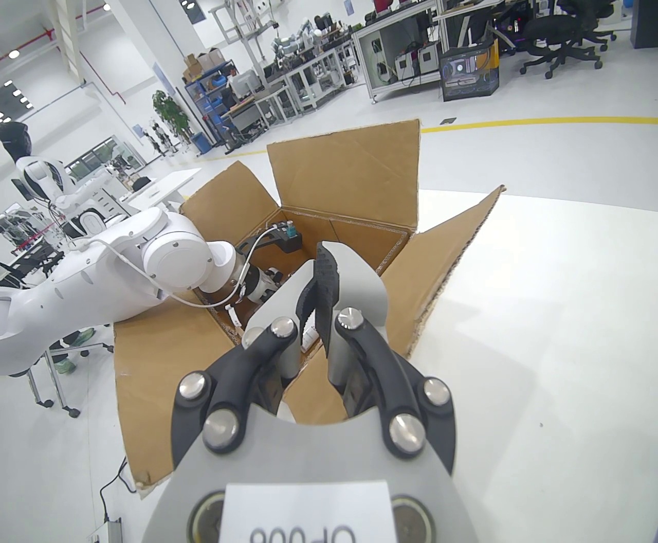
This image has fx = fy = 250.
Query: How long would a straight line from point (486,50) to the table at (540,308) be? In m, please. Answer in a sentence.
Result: They're about 2.86m apart.
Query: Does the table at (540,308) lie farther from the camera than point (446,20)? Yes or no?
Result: No
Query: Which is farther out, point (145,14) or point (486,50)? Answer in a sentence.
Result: Point (145,14) lies farther out.
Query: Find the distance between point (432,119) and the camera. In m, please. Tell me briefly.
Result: About 2.33m.
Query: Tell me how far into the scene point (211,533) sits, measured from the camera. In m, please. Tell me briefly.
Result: Roughly 0.04m from the viewpoint.
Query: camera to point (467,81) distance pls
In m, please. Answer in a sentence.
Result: Point (467,81) sits about 2.26m away.
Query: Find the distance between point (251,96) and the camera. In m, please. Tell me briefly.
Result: Roughly 4.79m from the viewpoint.
